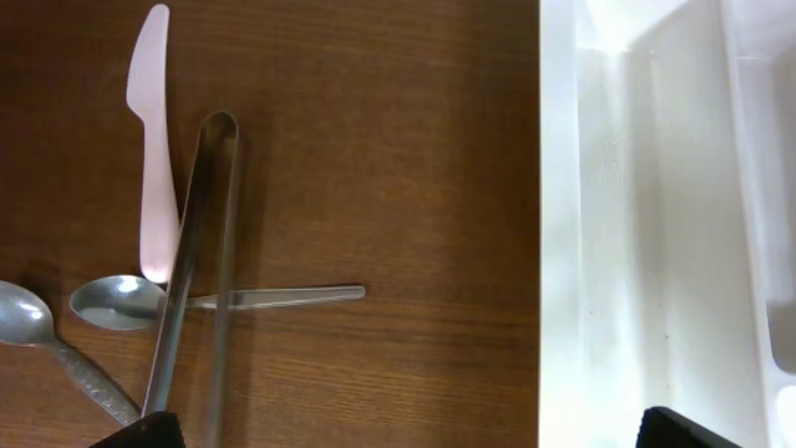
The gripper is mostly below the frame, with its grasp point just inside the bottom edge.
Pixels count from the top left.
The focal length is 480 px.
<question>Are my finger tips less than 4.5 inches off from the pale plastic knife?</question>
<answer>nope</answer>
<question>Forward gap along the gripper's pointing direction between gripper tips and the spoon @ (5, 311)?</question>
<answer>around 4.8 inches</answer>
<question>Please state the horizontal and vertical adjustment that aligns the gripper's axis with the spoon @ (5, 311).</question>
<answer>left: 7.7 inches / down: 1.8 inches</answer>
